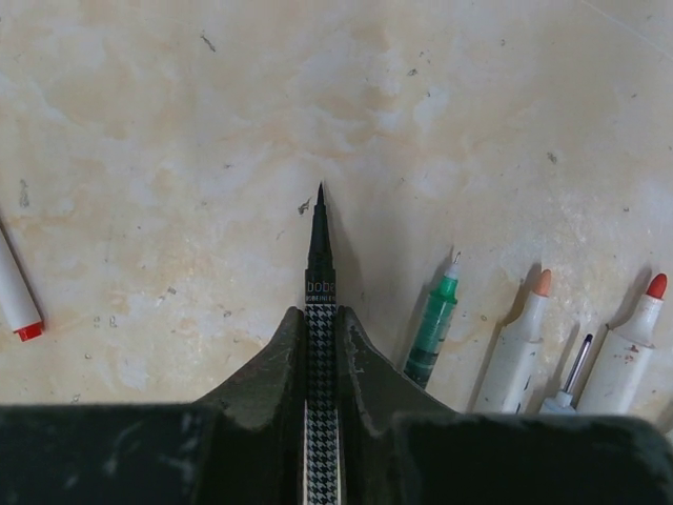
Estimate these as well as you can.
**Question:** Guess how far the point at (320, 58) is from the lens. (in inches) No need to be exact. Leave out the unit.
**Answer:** 6

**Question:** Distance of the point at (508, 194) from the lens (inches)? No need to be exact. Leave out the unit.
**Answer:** 5

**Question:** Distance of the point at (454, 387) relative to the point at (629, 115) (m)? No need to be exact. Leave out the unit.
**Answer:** 0.10

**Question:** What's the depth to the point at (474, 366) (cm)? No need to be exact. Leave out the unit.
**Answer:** 15

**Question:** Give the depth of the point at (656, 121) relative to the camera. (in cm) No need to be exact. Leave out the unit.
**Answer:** 13

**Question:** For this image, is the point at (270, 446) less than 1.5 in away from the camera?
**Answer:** no

